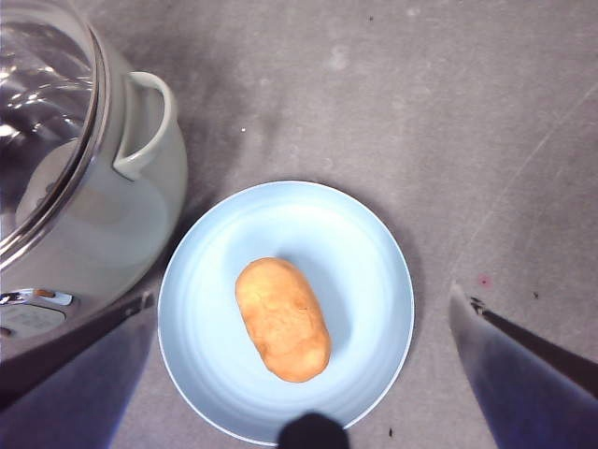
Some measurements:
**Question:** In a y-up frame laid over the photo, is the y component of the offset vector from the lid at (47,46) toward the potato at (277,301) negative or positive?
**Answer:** negative

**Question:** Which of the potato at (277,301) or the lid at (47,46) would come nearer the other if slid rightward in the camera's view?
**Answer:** the lid

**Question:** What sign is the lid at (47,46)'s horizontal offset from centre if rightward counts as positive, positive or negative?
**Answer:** negative

